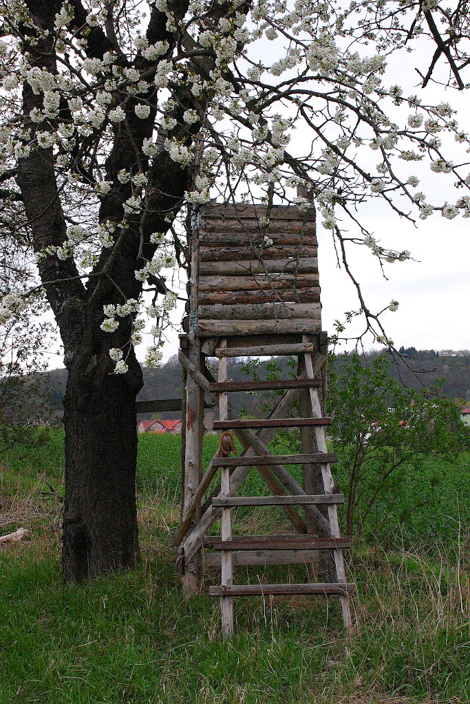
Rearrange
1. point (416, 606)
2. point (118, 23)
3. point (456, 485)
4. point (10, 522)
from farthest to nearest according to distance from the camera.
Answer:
point (456, 485)
point (10, 522)
point (118, 23)
point (416, 606)

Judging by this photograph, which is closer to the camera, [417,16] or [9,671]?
[9,671]

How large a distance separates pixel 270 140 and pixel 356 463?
3.90 m

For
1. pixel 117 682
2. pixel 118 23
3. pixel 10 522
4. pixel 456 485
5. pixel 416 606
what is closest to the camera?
pixel 117 682

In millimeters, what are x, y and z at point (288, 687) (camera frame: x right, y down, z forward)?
(336, 2099, 3699)

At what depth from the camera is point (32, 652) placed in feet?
13.9

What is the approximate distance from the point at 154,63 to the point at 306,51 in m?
1.88

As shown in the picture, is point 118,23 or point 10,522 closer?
point 118,23

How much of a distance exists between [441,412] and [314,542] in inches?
115

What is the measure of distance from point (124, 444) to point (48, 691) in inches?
93.6

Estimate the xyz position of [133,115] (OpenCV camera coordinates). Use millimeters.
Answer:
(-1066, -2491, 6230)

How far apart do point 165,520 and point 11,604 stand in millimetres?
2652

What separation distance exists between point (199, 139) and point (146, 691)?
13.1 feet

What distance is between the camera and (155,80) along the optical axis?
16.3 feet

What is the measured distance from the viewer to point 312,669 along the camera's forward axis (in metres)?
3.81

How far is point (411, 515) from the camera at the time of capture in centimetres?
812

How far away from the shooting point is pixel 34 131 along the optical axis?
233 inches

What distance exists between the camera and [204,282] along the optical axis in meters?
5.86

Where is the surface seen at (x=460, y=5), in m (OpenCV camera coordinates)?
(2.02, -3.11, 5.29)

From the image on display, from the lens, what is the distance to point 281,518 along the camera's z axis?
8.00 meters

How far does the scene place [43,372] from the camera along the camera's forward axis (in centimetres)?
1036

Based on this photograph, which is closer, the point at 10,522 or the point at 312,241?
the point at 312,241

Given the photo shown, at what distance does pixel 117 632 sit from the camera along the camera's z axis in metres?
4.42
